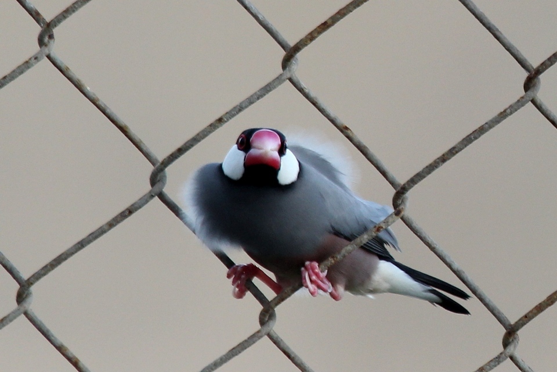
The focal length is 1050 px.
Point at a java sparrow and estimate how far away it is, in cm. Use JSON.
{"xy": [300, 224], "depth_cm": 38.2}
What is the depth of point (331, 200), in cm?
38.7
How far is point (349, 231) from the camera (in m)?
0.390
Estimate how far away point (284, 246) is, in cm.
38.4
